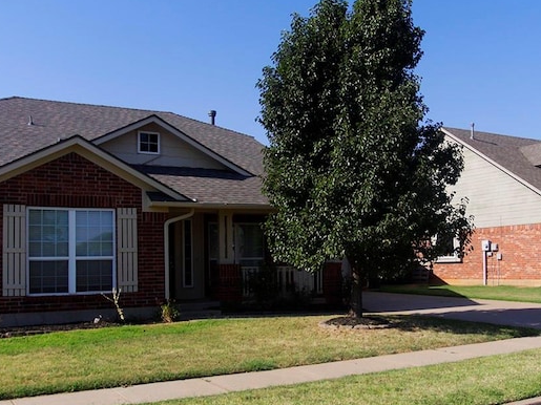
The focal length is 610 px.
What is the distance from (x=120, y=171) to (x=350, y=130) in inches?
198

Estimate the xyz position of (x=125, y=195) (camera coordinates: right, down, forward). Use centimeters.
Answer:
(-310, -15, 1286)

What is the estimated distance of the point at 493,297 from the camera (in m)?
19.5

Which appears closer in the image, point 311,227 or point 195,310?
point 311,227

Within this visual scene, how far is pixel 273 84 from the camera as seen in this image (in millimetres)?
11931

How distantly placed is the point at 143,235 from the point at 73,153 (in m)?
2.27

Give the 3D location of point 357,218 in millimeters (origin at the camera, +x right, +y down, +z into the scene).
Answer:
(1506, 282, 10581)

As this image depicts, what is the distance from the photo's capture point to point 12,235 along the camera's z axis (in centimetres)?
1159

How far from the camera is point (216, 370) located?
8.07 meters

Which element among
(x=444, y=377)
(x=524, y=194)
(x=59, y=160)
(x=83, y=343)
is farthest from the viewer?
(x=524, y=194)

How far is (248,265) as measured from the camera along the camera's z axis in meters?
15.7

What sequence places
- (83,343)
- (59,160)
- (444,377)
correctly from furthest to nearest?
(59,160)
(83,343)
(444,377)

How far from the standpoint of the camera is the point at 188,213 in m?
13.4

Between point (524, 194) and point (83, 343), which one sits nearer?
point (83, 343)

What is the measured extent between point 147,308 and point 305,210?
428 cm

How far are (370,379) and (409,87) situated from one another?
18.7ft

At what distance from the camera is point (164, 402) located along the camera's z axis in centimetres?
638

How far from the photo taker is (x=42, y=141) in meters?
15.1

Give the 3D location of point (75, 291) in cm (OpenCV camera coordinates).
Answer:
(-399, 181, 1224)

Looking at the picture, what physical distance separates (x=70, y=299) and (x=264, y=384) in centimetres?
621

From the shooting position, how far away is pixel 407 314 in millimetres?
14781

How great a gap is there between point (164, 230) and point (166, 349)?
166 inches

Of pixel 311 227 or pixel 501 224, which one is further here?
pixel 501 224
